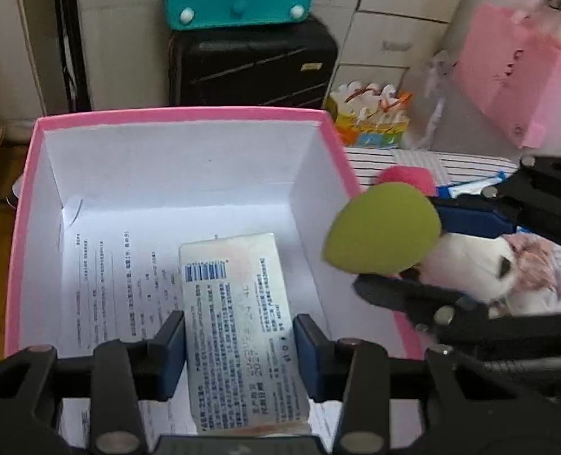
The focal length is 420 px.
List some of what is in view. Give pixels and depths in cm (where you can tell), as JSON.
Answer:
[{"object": "pink pompom", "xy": [407, 176]}, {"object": "pink box", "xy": [19, 239], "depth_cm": 19.1}, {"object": "sponge", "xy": [382, 237], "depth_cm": 16.9}, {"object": "white plush toy", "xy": [471, 267], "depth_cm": 31.4}, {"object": "striped bench", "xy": [379, 158]}, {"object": "black suitcase", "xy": [254, 63], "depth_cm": 81.0}]

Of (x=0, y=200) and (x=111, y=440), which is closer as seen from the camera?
(x=111, y=440)

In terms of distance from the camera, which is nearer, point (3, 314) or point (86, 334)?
point (86, 334)

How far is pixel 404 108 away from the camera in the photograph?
1.275m

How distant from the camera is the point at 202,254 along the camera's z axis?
0.159m

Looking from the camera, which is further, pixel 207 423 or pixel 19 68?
pixel 19 68

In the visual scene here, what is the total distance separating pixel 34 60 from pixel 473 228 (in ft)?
3.885

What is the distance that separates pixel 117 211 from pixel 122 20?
2.423 ft

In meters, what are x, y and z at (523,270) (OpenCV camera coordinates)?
(0.229, 0.040, 0.341)

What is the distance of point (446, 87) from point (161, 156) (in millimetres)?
1123

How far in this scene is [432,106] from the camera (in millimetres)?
1199

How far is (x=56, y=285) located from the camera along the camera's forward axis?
0.265 m

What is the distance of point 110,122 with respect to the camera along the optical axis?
0.258 m

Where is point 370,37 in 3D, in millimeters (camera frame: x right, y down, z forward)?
(273, -553, 1111)

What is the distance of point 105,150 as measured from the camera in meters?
0.275

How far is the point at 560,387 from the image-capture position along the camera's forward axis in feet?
0.343

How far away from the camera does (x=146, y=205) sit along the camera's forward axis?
0.337 m

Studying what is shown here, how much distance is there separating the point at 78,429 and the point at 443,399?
0.814 feet
